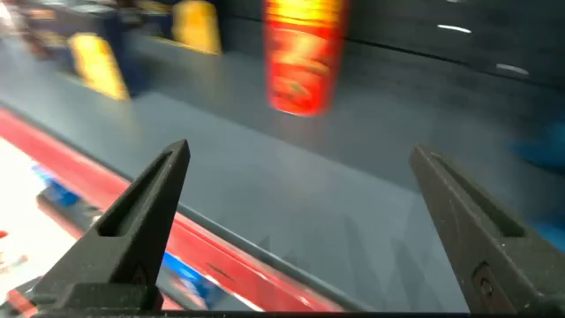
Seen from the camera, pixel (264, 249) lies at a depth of 10 in.
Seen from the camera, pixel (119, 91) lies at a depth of 14 in.
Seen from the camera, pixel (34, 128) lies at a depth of 13 in.
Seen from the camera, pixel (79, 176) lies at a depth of 13 in.
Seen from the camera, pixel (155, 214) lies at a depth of 4 in.
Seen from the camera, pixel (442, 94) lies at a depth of 14 in.
